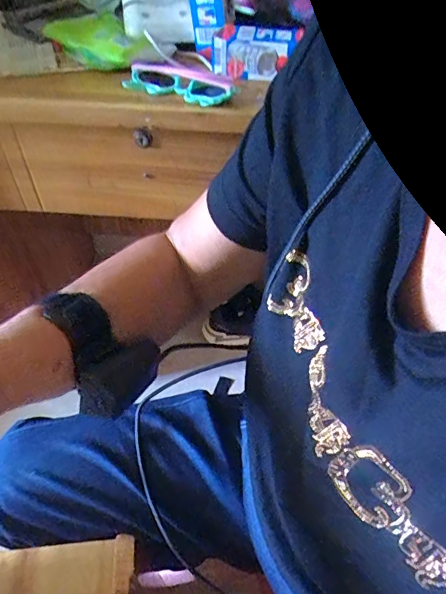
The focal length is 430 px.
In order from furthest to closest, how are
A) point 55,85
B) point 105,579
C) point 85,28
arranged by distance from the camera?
point 85,28
point 55,85
point 105,579

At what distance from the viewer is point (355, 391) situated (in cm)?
23.7

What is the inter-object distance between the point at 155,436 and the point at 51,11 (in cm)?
55.1

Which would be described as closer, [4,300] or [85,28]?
[85,28]

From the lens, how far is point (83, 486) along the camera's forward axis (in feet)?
1.459

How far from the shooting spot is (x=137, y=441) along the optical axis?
46.0 centimetres

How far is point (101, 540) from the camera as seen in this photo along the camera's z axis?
445mm

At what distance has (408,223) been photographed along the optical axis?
20.7 centimetres

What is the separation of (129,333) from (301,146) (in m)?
0.184

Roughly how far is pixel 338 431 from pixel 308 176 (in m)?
0.156

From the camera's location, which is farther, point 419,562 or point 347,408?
point 347,408

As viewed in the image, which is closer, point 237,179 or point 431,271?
point 431,271

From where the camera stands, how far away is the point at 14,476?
43.8 cm

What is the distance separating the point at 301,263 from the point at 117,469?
0.297 metres

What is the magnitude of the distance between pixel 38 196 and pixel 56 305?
0.349m

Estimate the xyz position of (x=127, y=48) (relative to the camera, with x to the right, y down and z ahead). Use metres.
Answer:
(-0.112, -0.290, 0.508)

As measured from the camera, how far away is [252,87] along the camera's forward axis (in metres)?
0.512

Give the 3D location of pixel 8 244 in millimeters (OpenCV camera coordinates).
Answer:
(-366, -89, 740)

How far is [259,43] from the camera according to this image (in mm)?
487

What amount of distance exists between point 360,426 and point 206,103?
367 mm

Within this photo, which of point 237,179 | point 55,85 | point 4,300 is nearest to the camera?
point 237,179

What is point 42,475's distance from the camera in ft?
1.444

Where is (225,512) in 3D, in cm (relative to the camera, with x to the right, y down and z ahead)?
(0.3, 22.0, 44.4)
